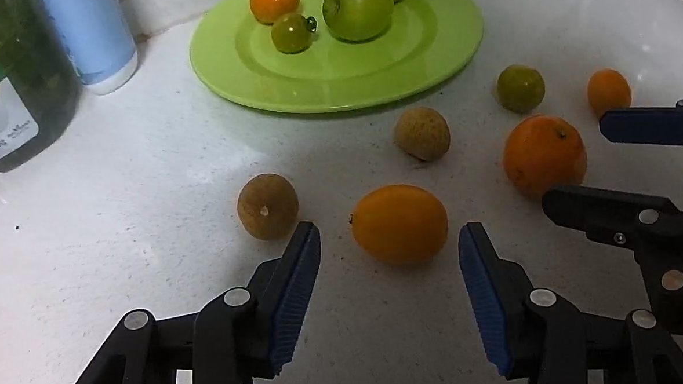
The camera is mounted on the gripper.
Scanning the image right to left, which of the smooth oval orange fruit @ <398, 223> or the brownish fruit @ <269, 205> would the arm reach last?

The brownish fruit

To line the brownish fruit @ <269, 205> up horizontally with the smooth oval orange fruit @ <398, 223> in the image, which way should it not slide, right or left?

Left

